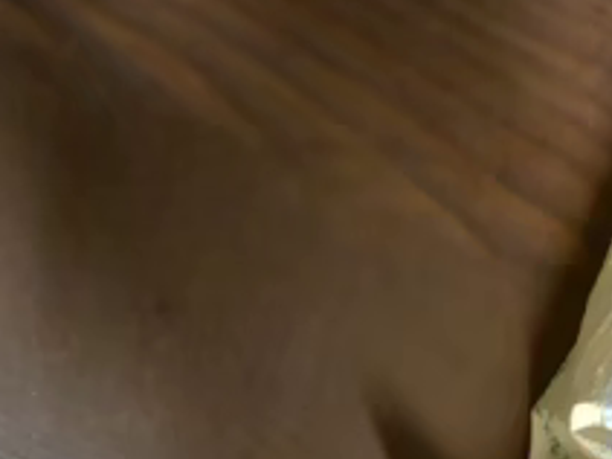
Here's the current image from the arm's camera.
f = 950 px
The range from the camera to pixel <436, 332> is 285 millimeters.
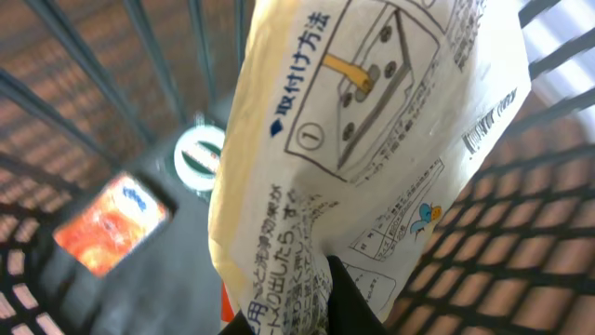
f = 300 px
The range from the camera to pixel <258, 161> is 75 millimeters.
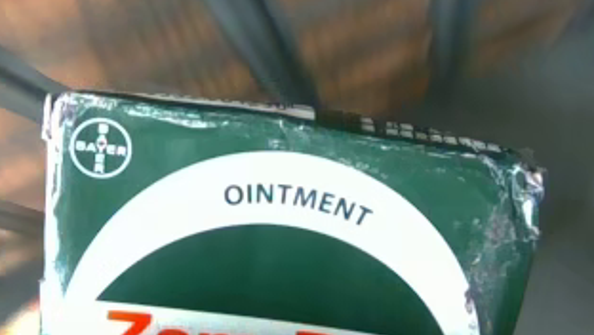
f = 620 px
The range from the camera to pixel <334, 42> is 107 millimeters.
